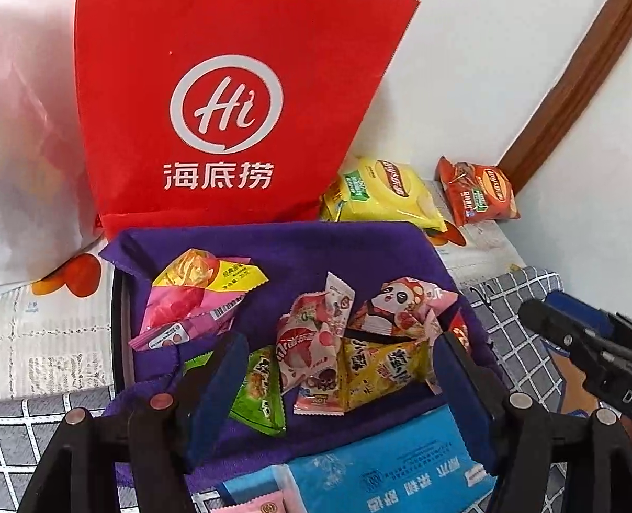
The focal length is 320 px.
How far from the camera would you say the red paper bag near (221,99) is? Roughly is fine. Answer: 0.20 m
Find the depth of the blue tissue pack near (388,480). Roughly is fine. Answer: 0.17 m
